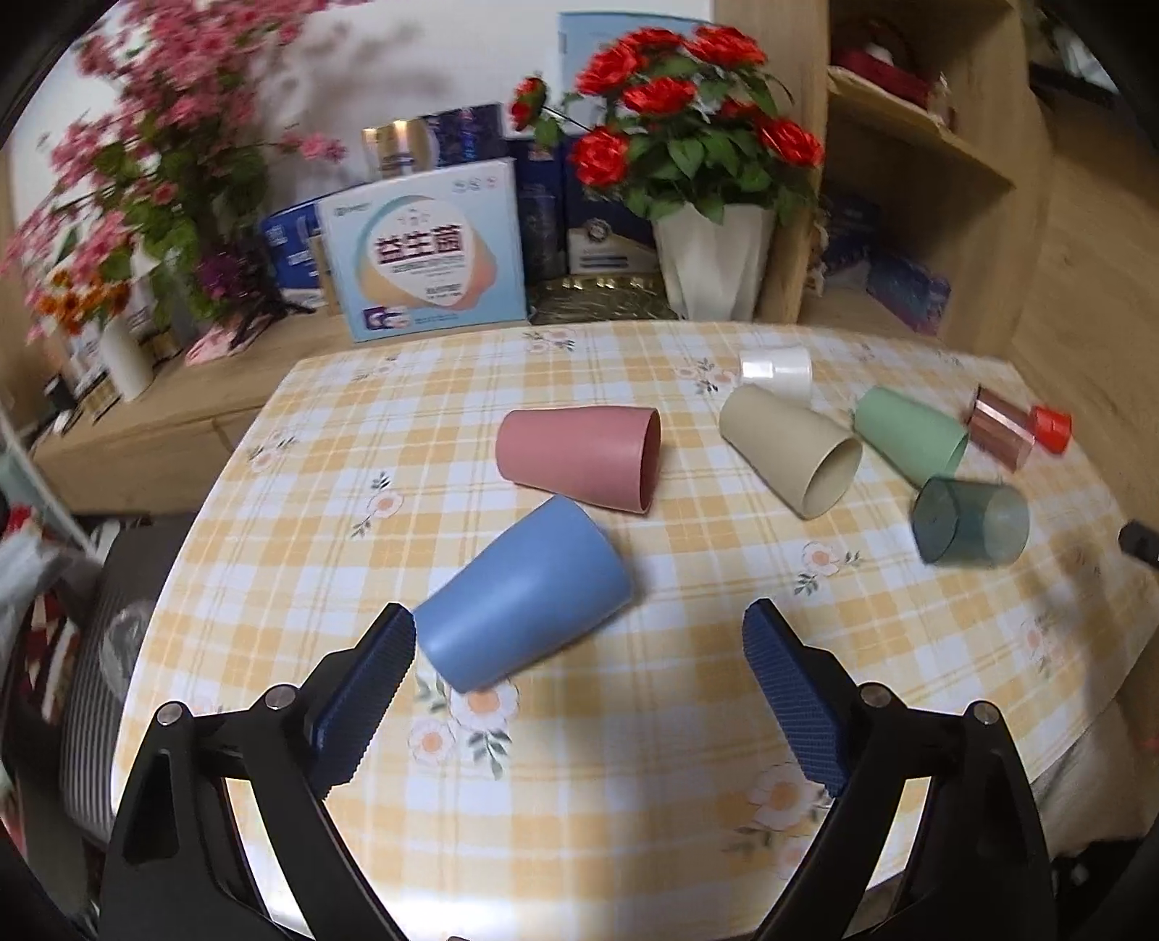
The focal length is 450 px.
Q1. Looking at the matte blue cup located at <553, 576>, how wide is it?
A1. 6.4cm or so.

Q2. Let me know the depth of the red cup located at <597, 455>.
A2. About 27.4cm from the camera.

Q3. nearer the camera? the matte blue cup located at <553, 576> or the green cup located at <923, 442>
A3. Looks like the matte blue cup.

